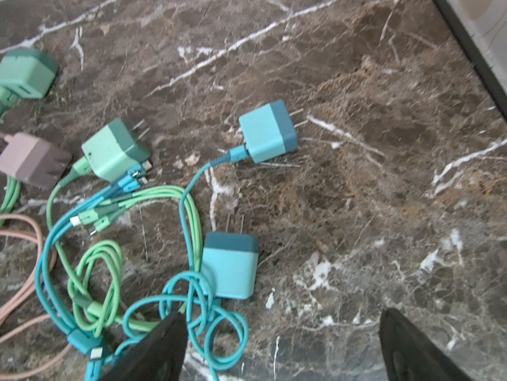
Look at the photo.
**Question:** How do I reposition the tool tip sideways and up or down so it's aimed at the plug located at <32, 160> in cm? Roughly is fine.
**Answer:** 23 left and 1 up

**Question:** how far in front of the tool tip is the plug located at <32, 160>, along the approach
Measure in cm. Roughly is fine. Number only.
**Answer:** 15

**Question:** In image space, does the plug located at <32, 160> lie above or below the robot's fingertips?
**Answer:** above

